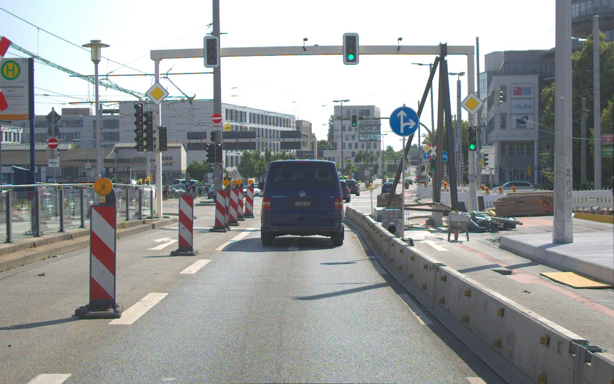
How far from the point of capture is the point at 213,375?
8319 millimetres

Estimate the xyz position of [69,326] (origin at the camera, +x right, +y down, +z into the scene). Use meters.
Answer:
(-2.40, 1.40, 11.16)

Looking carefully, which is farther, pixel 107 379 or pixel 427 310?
pixel 427 310

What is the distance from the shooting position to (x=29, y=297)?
13.7 metres

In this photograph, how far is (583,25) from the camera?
22002 mm

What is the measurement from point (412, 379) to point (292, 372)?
3.03 feet

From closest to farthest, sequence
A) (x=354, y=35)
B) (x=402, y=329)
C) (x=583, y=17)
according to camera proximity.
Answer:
1. (x=402, y=329)
2. (x=583, y=17)
3. (x=354, y=35)

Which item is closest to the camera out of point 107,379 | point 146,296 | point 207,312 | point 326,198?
point 107,379

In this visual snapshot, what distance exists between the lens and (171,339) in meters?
10.3

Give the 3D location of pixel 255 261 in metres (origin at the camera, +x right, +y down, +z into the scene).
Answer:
(-0.90, 1.32, 20.02)

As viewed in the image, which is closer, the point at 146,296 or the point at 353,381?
the point at 353,381

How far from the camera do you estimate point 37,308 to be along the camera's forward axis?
40.7 feet

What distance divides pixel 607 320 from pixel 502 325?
136 inches

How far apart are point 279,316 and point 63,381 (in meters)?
4.21

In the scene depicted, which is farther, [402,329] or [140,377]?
[402,329]

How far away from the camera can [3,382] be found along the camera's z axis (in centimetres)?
794

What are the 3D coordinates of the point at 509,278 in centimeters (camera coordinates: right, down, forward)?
(310, 136, 1662)

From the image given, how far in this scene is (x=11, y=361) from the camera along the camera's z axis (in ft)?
29.6

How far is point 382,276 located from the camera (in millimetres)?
16991

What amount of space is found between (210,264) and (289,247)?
17.0ft

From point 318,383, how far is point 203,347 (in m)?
1.97

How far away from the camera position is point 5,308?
1243 centimetres

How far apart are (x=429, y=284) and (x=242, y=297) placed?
2.36m
